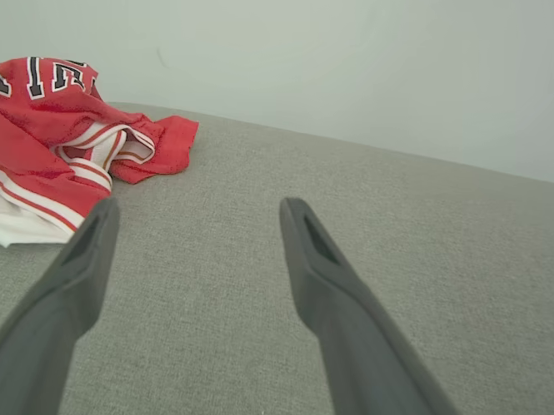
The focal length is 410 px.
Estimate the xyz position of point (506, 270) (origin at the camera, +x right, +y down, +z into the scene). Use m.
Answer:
(0.168, 0.046, 0.344)

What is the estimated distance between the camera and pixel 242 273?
11.06 inches

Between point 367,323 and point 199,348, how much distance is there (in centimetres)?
18.2

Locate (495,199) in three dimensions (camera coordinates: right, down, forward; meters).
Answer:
(0.211, -0.010, 0.447)

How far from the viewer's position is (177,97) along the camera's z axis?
0.668 m

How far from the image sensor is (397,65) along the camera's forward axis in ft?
2.089

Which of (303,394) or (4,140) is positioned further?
(4,140)

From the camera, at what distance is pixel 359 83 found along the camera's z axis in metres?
0.651

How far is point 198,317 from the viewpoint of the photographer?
0.250 m

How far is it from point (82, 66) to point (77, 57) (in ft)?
1.214

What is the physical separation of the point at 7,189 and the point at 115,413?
7.52 inches

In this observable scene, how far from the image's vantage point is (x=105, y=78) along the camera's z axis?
650 millimetres

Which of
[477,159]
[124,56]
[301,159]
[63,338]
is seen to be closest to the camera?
[63,338]

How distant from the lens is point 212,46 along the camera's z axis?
620 mm

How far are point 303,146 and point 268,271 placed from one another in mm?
213

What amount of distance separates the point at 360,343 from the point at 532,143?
745mm

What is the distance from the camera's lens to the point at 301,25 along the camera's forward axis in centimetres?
60.4

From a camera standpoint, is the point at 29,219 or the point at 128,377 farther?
the point at 29,219

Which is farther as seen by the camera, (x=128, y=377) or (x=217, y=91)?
(x=217, y=91)

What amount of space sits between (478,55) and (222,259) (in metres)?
0.537

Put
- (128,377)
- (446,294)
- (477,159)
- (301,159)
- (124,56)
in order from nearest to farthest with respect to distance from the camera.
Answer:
(128,377)
(446,294)
(301,159)
(124,56)
(477,159)

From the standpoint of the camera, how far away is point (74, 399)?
0.200 metres

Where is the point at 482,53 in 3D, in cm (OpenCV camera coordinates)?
(29.2, -22.3, 62.7)
